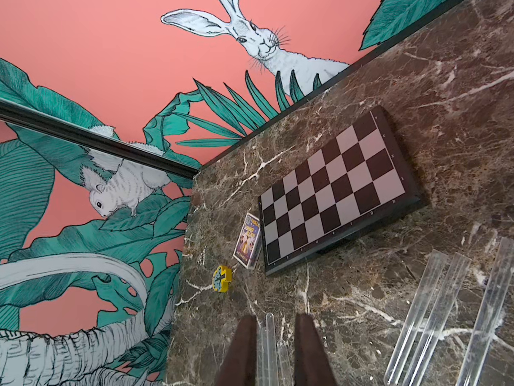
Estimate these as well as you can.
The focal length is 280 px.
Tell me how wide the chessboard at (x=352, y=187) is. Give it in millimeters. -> Just about 141mm.
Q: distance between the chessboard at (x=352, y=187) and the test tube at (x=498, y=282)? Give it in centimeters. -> ~18.0cm
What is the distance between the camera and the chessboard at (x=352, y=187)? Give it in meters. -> The chessboard at (x=352, y=187) sits about 0.396m away.
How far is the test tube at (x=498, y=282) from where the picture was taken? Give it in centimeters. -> Approximately 26.8cm.
